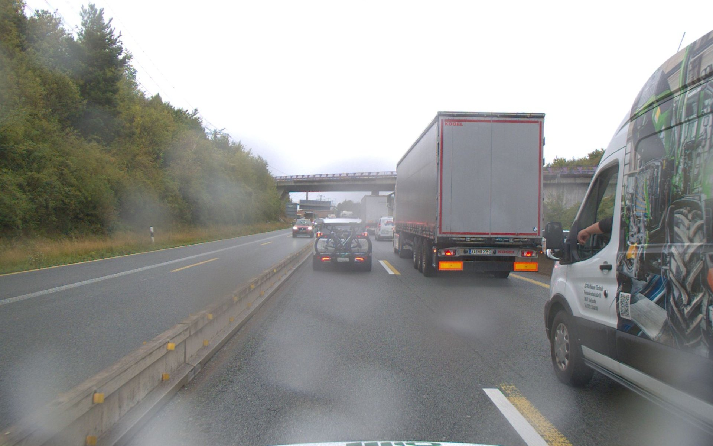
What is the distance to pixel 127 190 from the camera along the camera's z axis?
33976mm

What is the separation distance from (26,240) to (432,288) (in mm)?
17668

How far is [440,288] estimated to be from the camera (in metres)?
13.9

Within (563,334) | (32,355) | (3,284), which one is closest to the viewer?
(563,334)

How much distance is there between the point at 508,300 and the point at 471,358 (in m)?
5.36

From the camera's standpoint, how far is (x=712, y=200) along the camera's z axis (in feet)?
11.4

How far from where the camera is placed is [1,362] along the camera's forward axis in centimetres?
634

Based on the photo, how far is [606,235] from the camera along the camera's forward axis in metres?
5.05

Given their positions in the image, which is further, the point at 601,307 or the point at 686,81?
the point at 601,307

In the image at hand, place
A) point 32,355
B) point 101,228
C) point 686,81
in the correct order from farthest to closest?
1. point 101,228
2. point 32,355
3. point 686,81

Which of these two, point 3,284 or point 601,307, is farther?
point 3,284

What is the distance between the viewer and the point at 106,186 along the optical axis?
28.0 metres

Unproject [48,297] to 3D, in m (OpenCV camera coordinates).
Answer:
(-6.06, 1.43, 11.57)

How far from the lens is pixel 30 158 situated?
25.5m

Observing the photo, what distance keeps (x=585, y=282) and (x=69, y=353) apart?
18.2ft

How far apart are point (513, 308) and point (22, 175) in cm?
2078

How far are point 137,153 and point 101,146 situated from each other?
11.8 feet

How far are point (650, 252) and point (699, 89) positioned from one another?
1.10 m

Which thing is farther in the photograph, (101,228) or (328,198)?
(101,228)

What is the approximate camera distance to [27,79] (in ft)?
91.8

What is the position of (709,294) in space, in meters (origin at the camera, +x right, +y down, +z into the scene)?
(2.04, 0.42, 3.52)

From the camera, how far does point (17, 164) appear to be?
76.9 ft

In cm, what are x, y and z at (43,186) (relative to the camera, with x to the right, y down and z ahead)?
(-1236, -123, 2326)
